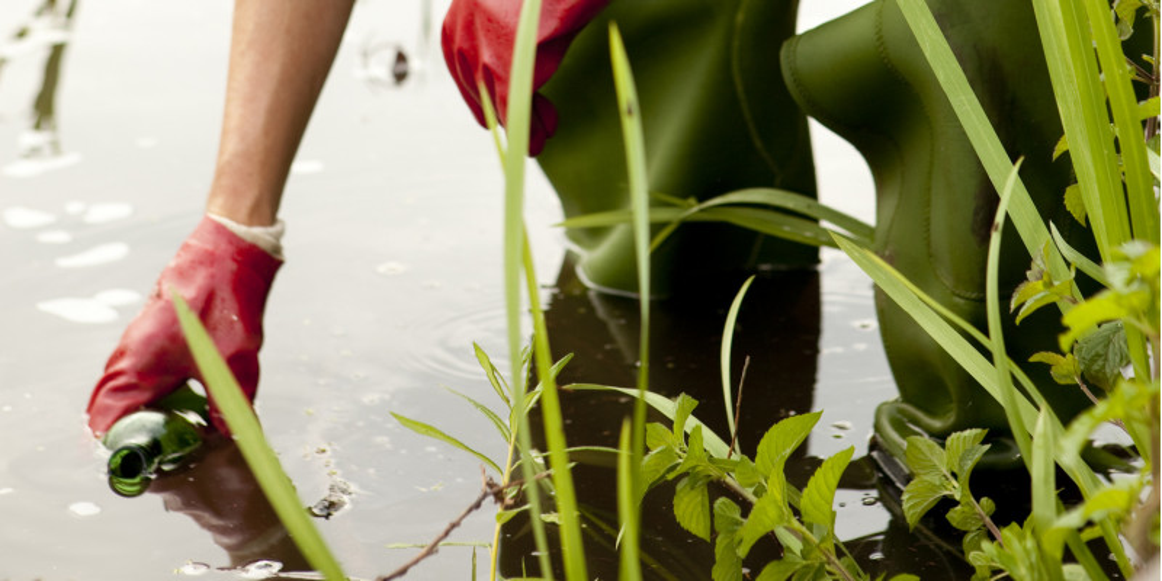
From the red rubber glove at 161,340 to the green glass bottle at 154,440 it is 0.07 m.
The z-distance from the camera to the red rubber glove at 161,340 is 1.32 m.
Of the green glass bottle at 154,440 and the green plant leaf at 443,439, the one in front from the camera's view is the green plant leaf.
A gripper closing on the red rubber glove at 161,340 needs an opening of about 0.09 m.
